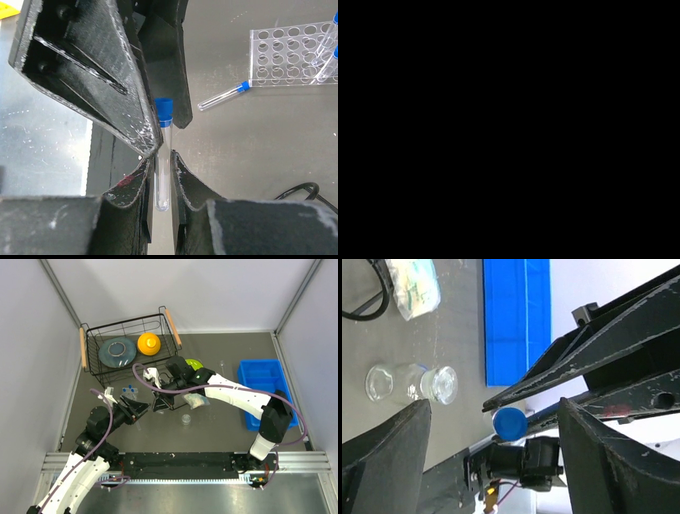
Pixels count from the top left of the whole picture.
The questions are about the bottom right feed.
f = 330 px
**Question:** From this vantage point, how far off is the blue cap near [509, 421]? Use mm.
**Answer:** 163 mm

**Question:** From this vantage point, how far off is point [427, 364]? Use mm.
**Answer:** 445 mm

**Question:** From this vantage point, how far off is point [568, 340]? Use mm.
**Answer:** 201 mm

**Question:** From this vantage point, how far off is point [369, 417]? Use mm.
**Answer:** 346 mm

